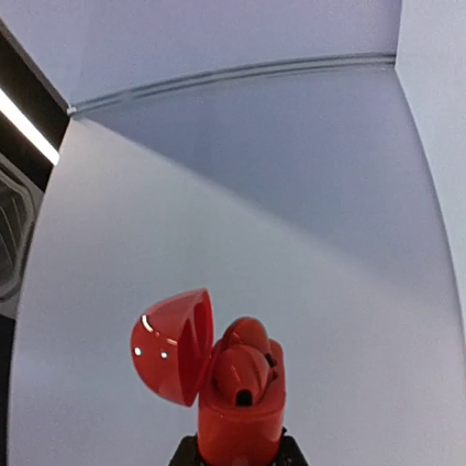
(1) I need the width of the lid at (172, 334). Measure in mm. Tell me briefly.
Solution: I'd estimate 20mm.
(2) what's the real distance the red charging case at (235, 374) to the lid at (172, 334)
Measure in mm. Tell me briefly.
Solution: Best guess: 17mm.
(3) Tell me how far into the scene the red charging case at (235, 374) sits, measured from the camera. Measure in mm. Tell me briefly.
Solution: It's 79mm away.
